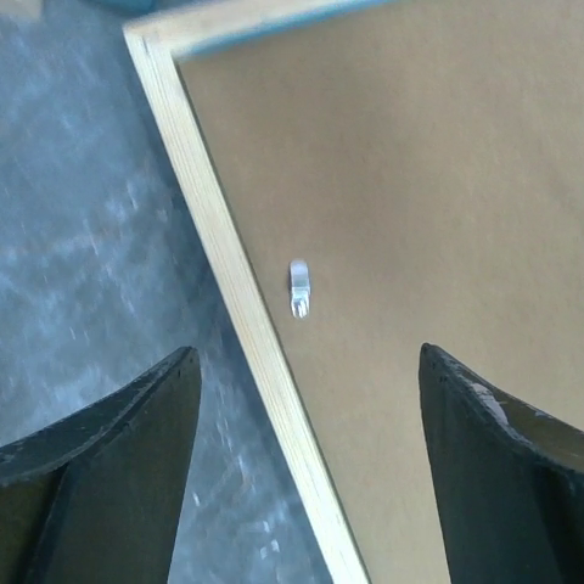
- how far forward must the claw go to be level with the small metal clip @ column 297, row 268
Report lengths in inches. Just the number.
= 2.8
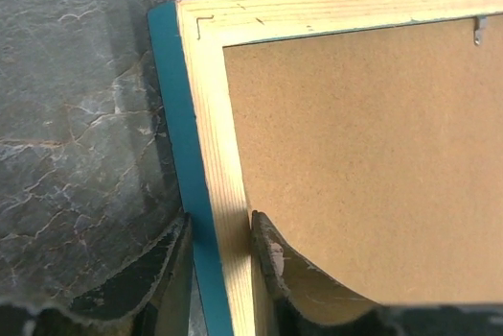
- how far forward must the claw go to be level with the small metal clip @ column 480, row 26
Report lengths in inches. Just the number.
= 5.5
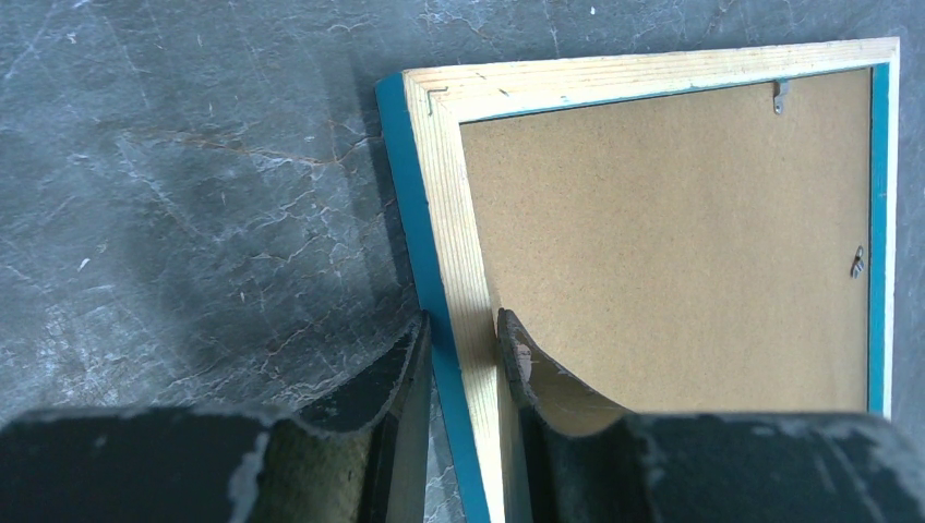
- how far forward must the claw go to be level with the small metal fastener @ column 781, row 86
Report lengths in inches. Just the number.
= 5.3
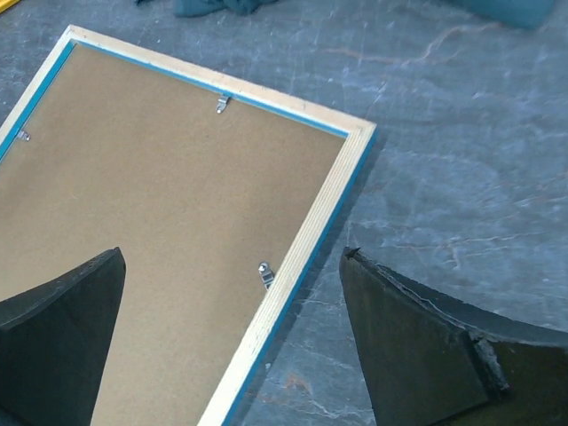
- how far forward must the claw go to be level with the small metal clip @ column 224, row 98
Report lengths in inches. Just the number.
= 8.1
